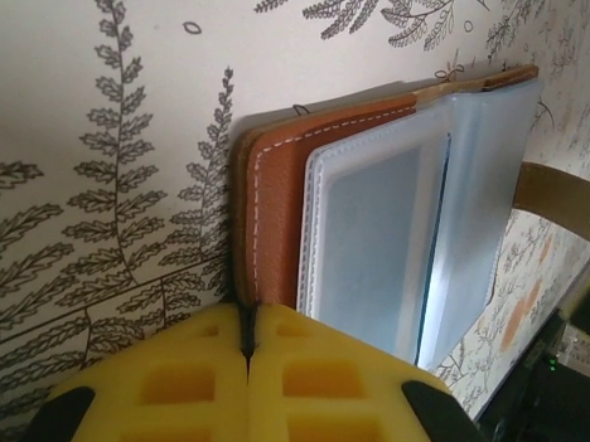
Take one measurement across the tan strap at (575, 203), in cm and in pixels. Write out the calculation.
True size: about 2.0 cm
Edges: (564, 228), (586, 180)
Apparent size = sqrt((586 - 564)^2 + (228 - 180)^2) = 53 px
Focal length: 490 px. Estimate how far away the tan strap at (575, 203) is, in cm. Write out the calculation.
Distance = focal length * true size / apparent size = 490 * 2.0 / 53 = 18.5 cm
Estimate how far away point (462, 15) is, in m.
0.135
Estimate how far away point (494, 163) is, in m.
0.167
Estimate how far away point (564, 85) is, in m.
0.243
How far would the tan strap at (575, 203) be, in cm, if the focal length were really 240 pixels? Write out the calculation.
Distance = focal length * true size / apparent size = 240 * 2.0 / 53 = 9.1 cm
